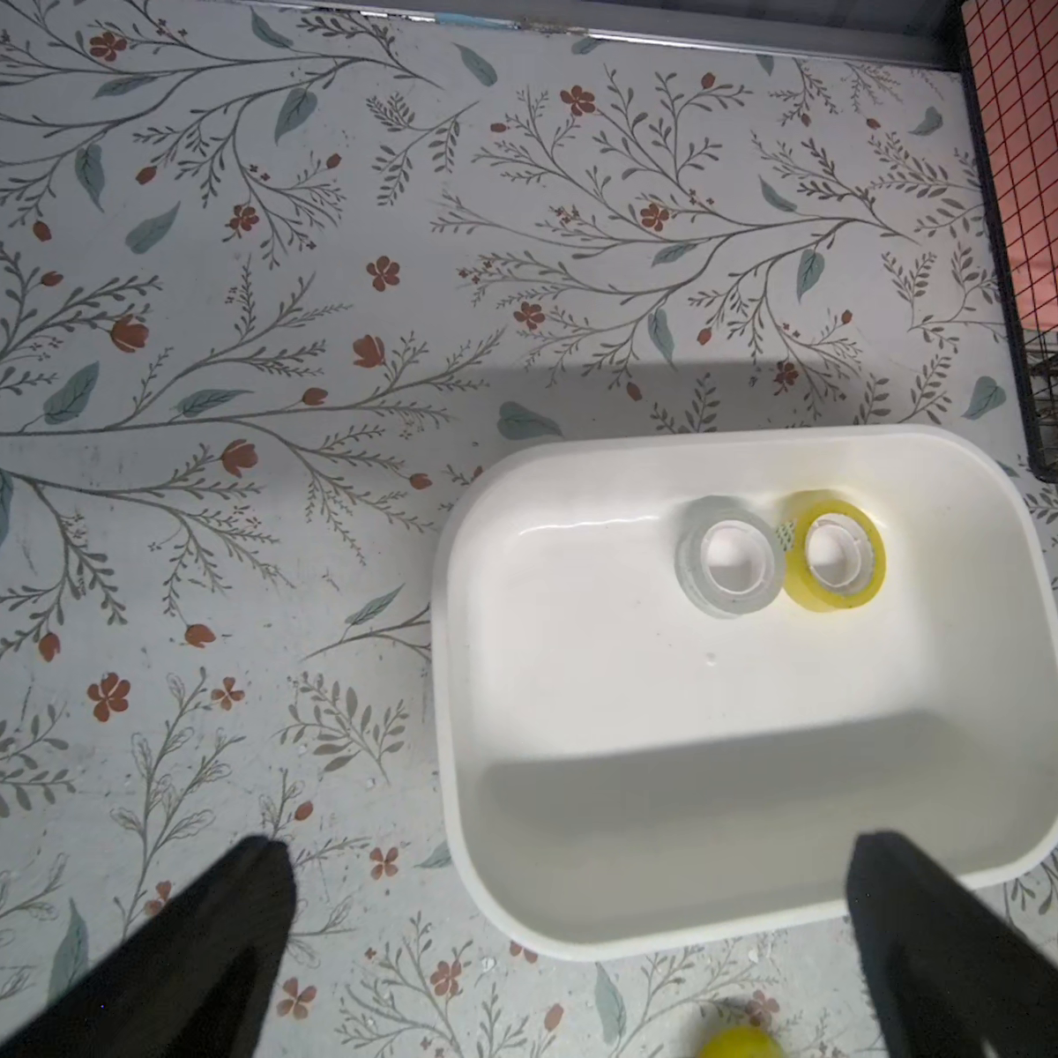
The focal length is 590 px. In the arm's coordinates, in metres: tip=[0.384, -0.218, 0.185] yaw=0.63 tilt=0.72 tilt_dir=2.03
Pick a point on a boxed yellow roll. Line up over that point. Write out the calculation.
Boxed yellow roll: at (835, 548)
Where the gripper would land: (507, 751)
Gap right in the image ≈ 0.158 m
Gap up in the image ≈ 0.086 m
Image right, in the arm's axes = (cos(yaw), sin(yaw)) = (cos(0.63), sin(0.63)) = (0.808, 0.589)
Image up, in the arm's axes = (-sin(yaw), cos(yaw)) = (-0.589, 0.808)
Move = gap right * image right + gap up * image up = 0.158 * (0.808, 0.589) + 0.086 * (-0.589, 0.808) = (0.077, 0.163) m
New position = tip + move = (0.384, -0.218) + (0.077, 0.163) = (0.461, -0.055) m
Distance to move = sqrt(0.077^2 + 0.163^2) = 0.180 m
Lined up before moving (within 0.02 m)? 0.180 >= 0.02, so no
